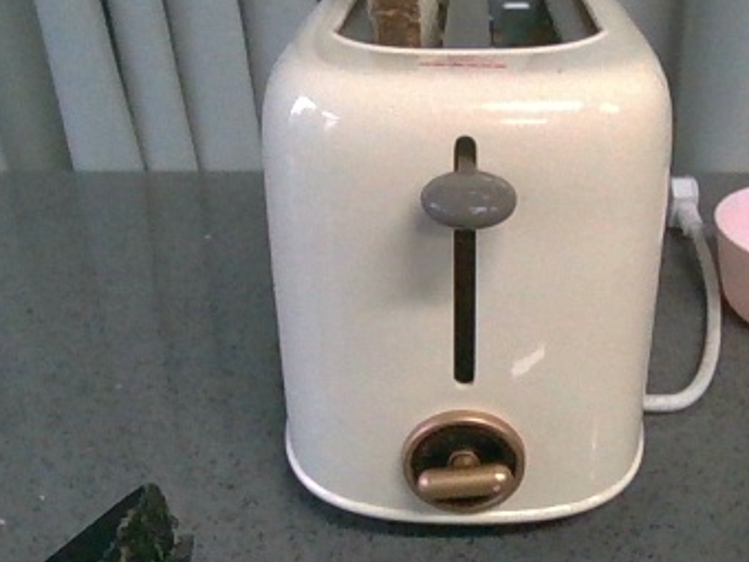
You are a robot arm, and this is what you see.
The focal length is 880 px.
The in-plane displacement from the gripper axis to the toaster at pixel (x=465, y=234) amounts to 3 mm to the left and 29 mm down.
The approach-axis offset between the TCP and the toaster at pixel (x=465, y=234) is 134 mm.
